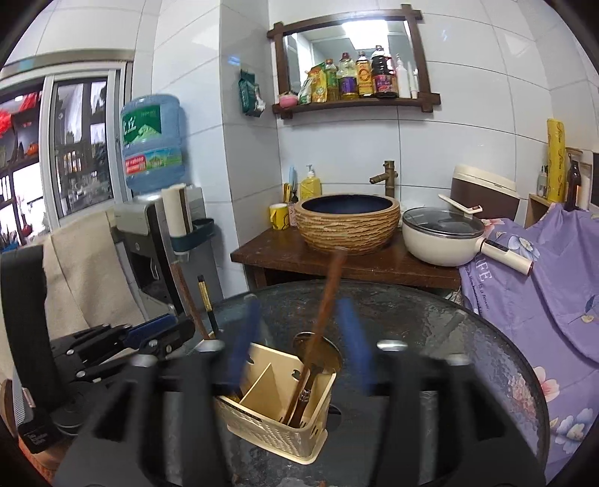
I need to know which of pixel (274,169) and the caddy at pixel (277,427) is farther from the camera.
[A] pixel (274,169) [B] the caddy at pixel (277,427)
A
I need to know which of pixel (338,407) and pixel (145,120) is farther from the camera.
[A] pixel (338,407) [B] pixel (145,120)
B
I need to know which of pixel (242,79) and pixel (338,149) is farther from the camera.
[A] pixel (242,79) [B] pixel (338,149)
B
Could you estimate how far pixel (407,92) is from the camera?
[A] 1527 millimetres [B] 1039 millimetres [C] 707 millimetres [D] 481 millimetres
C
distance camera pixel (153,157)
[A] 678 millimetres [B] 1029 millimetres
A
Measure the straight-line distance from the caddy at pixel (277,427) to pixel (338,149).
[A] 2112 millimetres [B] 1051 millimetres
B
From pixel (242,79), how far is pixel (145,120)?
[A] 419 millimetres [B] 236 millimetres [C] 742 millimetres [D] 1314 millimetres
A
